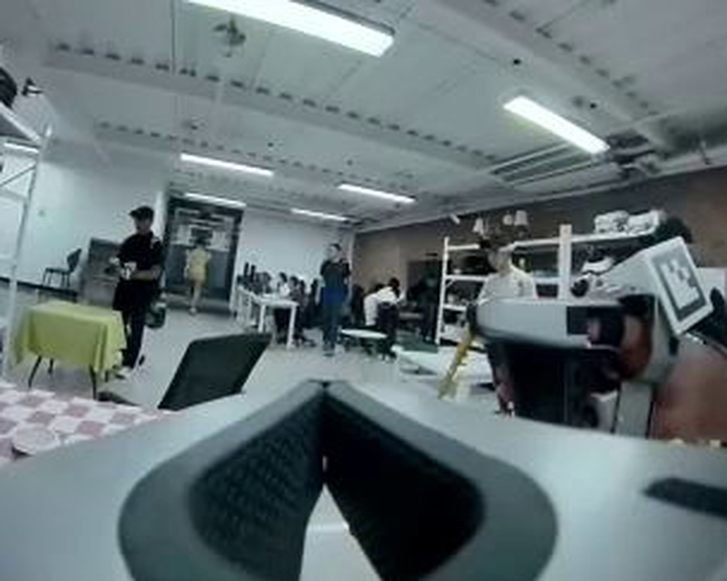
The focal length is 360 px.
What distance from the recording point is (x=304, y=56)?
2395mm

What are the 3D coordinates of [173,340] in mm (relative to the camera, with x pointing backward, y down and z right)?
(-4618, 775, -2571)

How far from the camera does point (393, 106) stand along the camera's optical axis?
3.165 m

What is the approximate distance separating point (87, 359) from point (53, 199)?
4056 mm

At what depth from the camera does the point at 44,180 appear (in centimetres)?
426.9

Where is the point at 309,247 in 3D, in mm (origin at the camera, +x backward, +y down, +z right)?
(-5829, -690, -871)

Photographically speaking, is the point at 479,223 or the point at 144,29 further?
the point at 479,223

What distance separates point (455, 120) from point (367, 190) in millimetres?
1755

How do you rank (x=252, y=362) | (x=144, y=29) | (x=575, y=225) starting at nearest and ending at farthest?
(x=252, y=362)
(x=144, y=29)
(x=575, y=225)

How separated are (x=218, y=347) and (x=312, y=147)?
12.332 ft

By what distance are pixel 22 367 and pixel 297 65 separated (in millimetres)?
3660

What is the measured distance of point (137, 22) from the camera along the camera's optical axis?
187.0cm

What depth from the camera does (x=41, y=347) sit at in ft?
6.926

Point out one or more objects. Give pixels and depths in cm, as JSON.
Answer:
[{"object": "cup", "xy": [37, 441], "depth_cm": 57.3}]

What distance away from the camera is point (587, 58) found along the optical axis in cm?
208.8

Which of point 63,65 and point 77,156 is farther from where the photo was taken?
point 77,156

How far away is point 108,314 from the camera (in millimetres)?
2604

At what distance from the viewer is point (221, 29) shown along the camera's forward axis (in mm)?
1590
